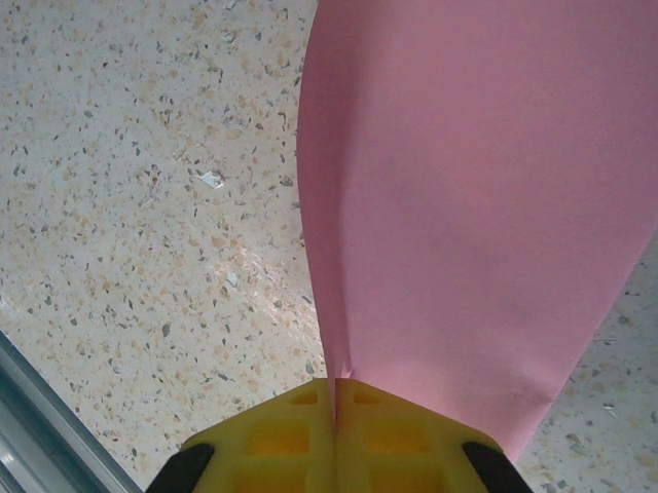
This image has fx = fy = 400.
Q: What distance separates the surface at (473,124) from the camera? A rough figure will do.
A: I'd estimate 11 cm.
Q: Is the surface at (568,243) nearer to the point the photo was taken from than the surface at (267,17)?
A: Yes
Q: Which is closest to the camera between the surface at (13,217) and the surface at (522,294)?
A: The nearer one is the surface at (522,294).
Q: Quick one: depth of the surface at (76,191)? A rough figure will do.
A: Roughly 16 cm.
